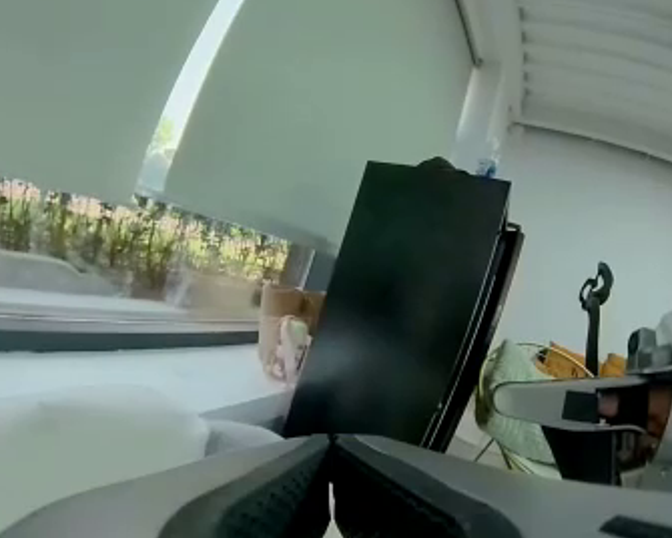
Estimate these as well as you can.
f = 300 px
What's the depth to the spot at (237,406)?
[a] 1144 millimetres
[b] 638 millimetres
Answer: b
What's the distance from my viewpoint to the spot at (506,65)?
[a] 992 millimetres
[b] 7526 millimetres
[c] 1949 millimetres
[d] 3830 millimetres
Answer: c
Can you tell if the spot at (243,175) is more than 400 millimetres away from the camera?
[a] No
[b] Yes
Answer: b
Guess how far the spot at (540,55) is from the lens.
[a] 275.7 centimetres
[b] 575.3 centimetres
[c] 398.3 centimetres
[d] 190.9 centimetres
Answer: d
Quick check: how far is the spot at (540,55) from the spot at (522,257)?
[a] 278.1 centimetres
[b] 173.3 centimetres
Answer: b
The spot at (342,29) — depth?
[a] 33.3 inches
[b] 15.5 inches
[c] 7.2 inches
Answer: a
